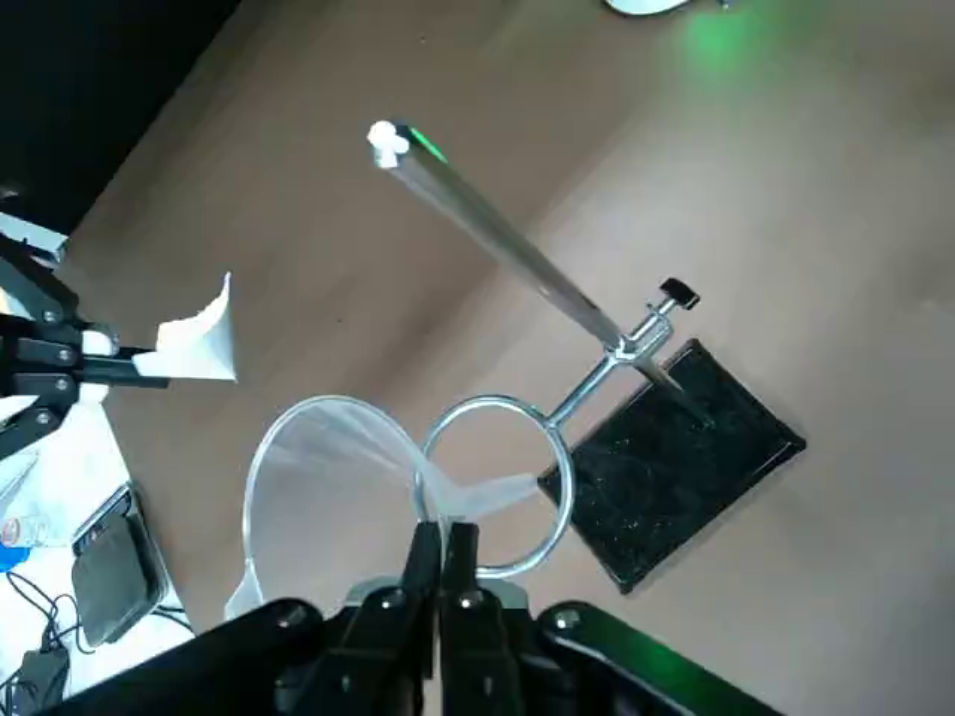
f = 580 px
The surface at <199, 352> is thirty-three centimetres above the table.
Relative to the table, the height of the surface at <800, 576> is zero centimetres.
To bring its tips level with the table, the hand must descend forty-two centimetres.
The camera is fifty-seven centimetres above the table.
